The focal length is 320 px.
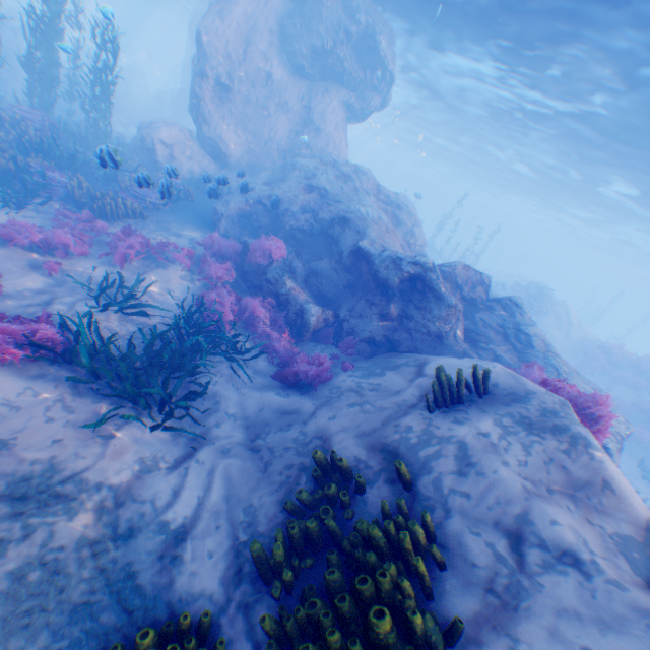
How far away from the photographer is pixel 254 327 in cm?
927

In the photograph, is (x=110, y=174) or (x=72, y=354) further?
(x=110, y=174)

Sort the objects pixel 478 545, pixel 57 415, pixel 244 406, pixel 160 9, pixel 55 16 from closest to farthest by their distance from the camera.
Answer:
1. pixel 478 545
2. pixel 57 415
3. pixel 244 406
4. pixel 55 16
5. pixel 160 9

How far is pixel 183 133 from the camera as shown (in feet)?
51.5

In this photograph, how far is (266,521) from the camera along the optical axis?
15.1 ft

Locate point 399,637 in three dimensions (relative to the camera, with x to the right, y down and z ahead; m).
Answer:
(0.68, 2.84, 2.95)

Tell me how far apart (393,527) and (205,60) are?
19.2 m

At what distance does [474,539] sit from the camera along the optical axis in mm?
3746

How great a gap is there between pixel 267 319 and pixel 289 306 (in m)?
0.78

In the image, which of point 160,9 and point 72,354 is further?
point 160,9

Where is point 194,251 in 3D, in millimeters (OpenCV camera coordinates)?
(-4094, -2310, 10195)

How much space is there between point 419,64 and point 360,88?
5545mm

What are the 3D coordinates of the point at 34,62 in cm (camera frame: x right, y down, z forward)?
(-1107, -999, 1237)

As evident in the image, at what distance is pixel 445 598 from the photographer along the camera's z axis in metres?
3.35

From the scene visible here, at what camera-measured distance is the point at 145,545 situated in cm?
391

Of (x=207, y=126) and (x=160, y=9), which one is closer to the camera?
(x=207, y=126)

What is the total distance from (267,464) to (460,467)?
3082 millimetres

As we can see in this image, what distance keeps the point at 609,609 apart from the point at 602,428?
3488 mm

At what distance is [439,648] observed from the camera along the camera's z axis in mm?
2916

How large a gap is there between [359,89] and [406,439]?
2045 cm

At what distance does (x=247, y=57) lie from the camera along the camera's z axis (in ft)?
53.0

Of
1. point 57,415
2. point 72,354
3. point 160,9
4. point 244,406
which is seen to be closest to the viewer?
point 57,415

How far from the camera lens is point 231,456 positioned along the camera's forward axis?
567 centimetres
